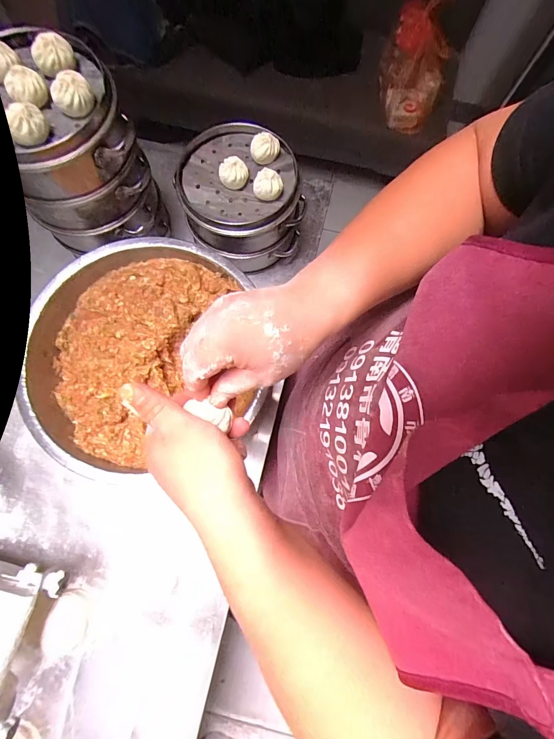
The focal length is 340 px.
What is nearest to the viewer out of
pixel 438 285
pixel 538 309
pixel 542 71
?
pixel 538 309

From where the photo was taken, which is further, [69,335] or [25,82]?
[69,335]

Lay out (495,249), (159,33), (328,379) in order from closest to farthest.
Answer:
(495,249) → (328,379) → (159,33)

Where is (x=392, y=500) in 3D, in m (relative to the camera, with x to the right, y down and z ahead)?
(0.049, 0.056, 0.147)

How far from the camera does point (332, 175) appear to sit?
1.57m

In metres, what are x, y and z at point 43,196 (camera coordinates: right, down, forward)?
(-0.314, -0.233, 0.460)

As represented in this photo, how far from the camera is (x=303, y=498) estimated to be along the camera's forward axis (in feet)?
1.40

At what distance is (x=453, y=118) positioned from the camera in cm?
164.4

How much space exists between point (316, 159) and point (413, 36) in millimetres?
500

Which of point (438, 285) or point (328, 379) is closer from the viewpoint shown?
point (438, 285)

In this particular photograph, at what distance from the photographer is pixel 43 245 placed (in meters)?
0.62

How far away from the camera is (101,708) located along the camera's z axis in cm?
47.6

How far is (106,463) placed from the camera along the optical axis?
0.46m

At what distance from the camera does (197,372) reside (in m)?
0.25

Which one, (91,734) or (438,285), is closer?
(438,285)

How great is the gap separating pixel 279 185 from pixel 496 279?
1.317 ft

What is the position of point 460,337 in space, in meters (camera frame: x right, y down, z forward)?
(0.112, -0.020, 0.209)

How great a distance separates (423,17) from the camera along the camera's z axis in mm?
1187

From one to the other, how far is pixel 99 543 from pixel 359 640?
46.0 cm

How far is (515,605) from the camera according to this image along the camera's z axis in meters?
0.15

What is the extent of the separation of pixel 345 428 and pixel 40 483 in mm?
512

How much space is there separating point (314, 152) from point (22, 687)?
180.1 cm

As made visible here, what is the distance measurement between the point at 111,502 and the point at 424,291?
54.1 centimetres
